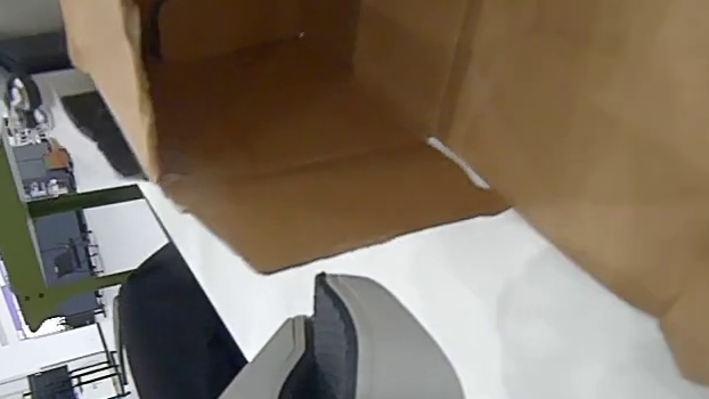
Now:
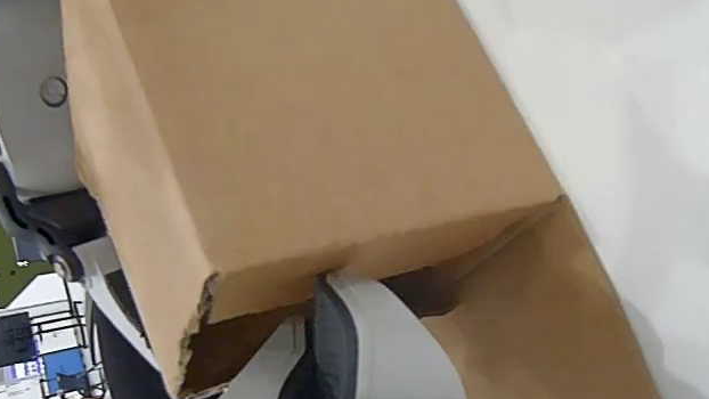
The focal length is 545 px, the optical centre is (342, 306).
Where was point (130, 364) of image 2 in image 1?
[155, 364]
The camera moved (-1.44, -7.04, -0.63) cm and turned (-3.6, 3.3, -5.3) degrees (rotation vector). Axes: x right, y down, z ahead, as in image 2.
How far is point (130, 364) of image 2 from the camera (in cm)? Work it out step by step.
In image 1: (155, 364)
Lens distortion: small
With the camera's turn undone = (155, 364) rotated by (3.6, -3.3, 5.3) degrees = (117, 311)
Disparity in y = 311 - 364 = -53 px
Pixels from centre = 311 - 306 = 5 px
Depth = (focal length × move down - pixels from centre × move ahead) / disparity = (545 × (-7.04) - 5 × (-0.63)) / (-53) = (-3836.8 - (-3.15)) / (-53) = -3833.65 / (-53) = 72.3 cm
